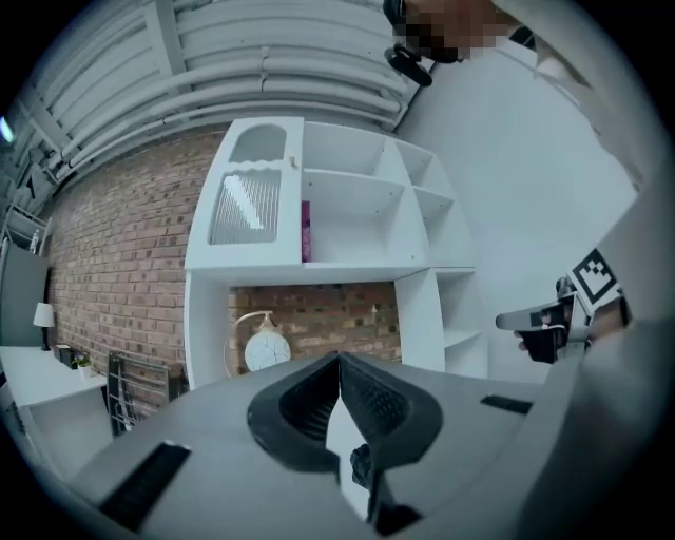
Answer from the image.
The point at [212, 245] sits 34cm from the camera.
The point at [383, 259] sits 73cm from the camera.
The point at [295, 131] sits 48cm from the camera.
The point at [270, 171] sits 42cm from the camera.
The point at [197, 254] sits 32cm from the camera.
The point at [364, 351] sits 69cm from the camera.
